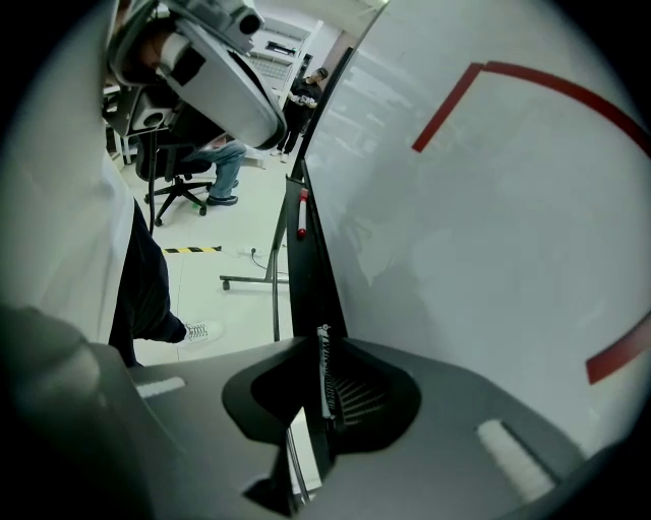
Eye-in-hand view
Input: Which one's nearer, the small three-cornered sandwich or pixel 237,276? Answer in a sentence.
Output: I can't tell, because I don't see any small three-cornered sandwich.
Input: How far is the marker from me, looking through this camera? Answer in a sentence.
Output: From the lens, the marker is about 21.0 cm away.
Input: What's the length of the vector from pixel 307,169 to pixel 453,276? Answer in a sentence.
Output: Going straight from pixel 307,169 to pixel 453,276 covers 35.6 cm.
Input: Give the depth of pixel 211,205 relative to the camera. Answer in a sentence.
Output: Pixel 211,205 has a depth from the camera of 114.1 cm.
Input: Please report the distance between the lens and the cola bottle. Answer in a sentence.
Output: I'd need a view that shows the cola bottle, and this one doesn't.
